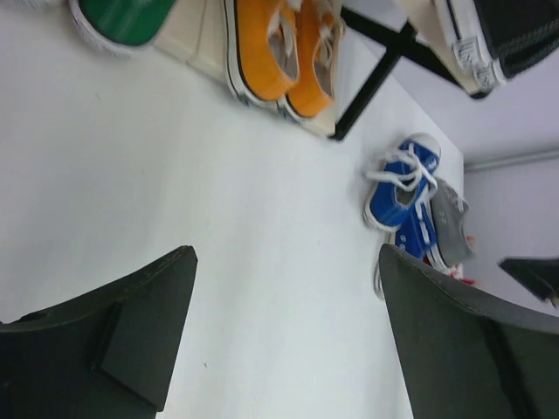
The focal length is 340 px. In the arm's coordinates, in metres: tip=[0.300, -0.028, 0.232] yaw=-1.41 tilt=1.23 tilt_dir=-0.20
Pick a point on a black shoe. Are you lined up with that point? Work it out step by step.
Black shoe: pixel (498, 38)
Spot straight below the gripper: (117, 267)
Error right in the picture: about 0.156 m
Error up in the picture: about 0.160 m
Picture right, in the arm's axes = (cos(yaw), sin(yaw)) = (cos(-1.41), sin(-1.41)) = (0.160, -0.987)
Picture up, in the arm's axes = (-sin(yaw), cos(yaw)) = (0.987, 0.160)
Move = error right * picture right + error up * picture up = 0.156 * (0.160, -0.987) + 0.160 * (0.987, 0.160) = (0.183, -0.128) m
Goal = tip + move = (0.300, -0.028) + (0.183, -0.128) = (0.483, -0.156) m
Distance to move = sqrt(0.183^2 + (-0.128)^2) = 0.223 m
Lined up (within 0.02 m)? 0.223 >= 0.02, so no
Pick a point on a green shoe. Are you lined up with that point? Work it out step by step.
Green shoe: pixel (123, 28)
Spot straight below the gripper: (117, 267)
Error right in the picture: about -0.038 m
Error up in the picture: about 0.176 m
Picture right, in the arm's axes = (cos(yaw), sin(yaw)) = (cos(-1.41), sin(-1.41)) = (0.160, -0.987)
Picture up, in the arm's axes = (-sin(yaw), cos(yaw)) = (0.987, 0.160)
Move = error right * picture right + error up * picture up = -0.038 * (0.160, -0.987) + 0.176 * (0.987, 0.160) = (0.168, 0.066) m
Goal = tip + move = (0.300, -0.028) + (0.168, 0.066) = (0.468, 0.038) m
Distance to move = sqrt(0.168^2 + 0.066^2) = 0.180 m
Lined up (within 0.02 m)? 0.180 >= 0.02, so no
